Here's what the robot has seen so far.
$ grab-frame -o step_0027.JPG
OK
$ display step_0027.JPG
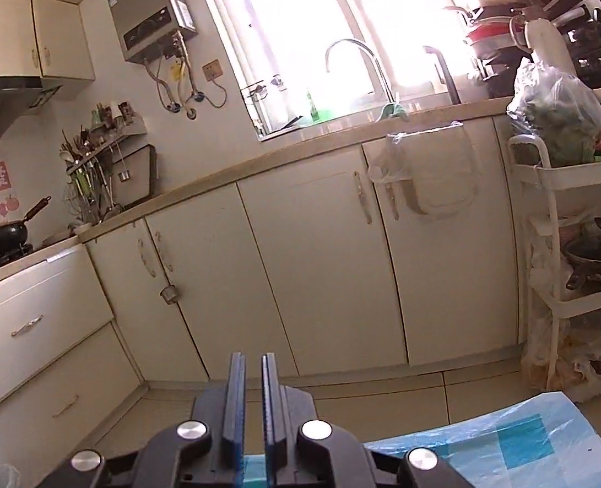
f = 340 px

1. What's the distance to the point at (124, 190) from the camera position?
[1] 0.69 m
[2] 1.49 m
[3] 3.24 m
2
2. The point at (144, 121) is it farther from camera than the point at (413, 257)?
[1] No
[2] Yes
2
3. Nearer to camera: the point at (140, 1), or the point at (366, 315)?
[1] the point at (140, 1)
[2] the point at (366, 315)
2
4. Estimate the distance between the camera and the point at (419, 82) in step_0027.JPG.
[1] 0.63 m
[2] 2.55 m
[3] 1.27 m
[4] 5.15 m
3
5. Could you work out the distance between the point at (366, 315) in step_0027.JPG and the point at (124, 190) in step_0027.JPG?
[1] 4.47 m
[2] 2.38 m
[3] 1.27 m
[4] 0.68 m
3
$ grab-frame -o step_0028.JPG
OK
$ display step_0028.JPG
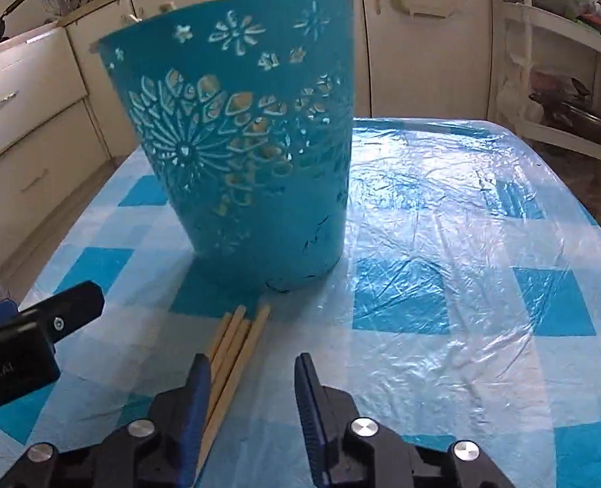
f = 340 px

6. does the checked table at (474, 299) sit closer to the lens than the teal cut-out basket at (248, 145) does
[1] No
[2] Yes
1
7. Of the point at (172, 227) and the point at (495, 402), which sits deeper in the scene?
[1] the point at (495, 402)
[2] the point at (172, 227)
2
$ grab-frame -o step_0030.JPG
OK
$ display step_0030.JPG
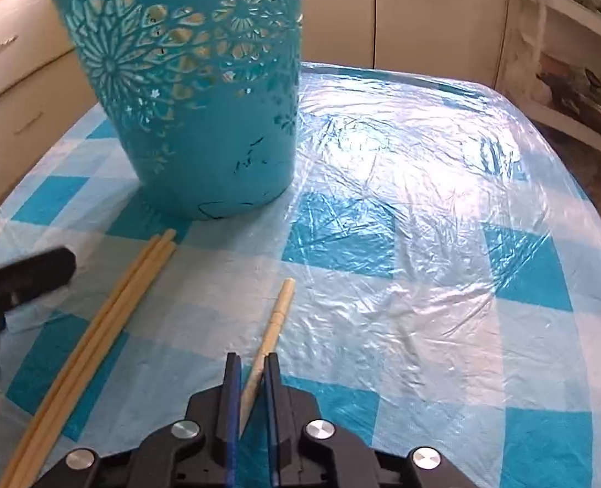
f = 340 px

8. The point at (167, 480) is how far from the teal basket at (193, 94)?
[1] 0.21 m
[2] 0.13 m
2
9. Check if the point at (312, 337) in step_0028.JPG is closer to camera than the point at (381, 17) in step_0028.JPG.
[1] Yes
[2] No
1
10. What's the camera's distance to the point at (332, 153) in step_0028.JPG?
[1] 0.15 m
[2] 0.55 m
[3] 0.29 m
1
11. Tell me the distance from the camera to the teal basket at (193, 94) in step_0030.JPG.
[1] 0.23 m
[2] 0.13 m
2
